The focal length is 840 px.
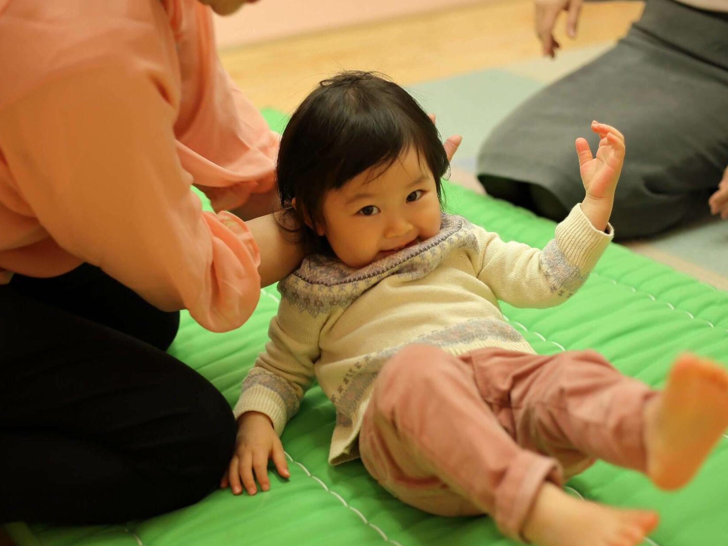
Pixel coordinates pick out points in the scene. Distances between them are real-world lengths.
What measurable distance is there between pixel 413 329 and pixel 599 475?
29cm

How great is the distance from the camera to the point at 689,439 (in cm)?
67

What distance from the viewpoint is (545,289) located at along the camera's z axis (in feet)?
3.56

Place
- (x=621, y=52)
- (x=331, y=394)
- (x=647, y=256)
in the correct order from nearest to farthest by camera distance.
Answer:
(x=331, y=394), (x=647, y=256), (x=621, y=52)

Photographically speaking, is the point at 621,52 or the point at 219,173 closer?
the point at 219,173

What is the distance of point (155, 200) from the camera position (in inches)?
32.7

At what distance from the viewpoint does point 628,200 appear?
1707 millimetres

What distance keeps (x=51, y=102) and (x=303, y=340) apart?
48 centimetres

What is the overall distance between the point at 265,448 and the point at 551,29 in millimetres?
1215

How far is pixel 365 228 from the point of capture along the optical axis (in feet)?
3.47

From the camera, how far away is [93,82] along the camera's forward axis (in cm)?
77

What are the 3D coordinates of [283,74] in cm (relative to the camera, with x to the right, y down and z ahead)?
(-28, -69, 294)

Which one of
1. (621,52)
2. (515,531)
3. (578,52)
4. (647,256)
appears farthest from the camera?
(578,52)

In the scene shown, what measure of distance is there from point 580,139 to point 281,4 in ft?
8.54

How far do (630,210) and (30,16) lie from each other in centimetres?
128

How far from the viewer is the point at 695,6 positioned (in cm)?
188

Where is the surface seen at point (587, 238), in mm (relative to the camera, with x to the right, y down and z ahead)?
(283, -44, 1060)

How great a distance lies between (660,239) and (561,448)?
1061mm

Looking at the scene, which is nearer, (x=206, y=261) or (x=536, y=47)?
(x=206, y=261)

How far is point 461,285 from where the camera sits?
1.11 m

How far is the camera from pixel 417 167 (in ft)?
3.44

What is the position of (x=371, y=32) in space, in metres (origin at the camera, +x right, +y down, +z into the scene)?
(0.03, -0.96, 3.37)

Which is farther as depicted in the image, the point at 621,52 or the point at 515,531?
the point at 621,52
